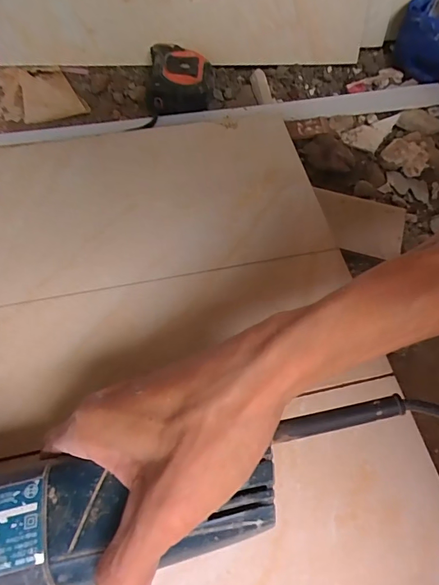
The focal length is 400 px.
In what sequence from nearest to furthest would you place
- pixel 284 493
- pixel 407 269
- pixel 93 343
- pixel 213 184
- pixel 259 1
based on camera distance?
pixel 407 269
pixel 284 493
pixel 93 343
pixel 213 184
pixel 259 1

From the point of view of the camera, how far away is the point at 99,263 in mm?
342

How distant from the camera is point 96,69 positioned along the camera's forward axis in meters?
0.531

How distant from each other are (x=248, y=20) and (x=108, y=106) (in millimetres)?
224

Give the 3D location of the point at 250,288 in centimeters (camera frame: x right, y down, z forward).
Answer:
(2.6, -0.4, 33.0)

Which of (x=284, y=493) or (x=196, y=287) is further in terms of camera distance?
(x=196, y=287)

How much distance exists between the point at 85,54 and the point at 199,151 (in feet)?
0.846

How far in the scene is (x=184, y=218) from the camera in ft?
1.197

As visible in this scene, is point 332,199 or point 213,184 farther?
point 332,199

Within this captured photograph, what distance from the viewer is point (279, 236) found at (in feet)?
1.175

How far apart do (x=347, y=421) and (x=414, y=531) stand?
99 millimetres

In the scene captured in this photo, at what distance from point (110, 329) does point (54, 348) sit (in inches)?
1.71

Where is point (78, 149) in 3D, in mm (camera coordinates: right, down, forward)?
(-144, -147, 406)

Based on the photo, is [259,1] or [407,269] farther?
[259,1]

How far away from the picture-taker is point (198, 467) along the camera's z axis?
0.163 metres

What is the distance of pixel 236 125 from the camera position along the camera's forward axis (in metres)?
0.426

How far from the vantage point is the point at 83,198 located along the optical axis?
37.8cm

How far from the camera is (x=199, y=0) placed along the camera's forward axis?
513 millimetres

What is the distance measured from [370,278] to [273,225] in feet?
0.574

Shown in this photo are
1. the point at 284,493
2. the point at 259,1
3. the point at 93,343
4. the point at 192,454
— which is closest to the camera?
the point at 192,454

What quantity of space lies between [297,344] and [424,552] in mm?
177

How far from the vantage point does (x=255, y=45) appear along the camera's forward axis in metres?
0.580

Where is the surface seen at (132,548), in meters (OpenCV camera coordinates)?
(-0.035, 0.103, 0.159)
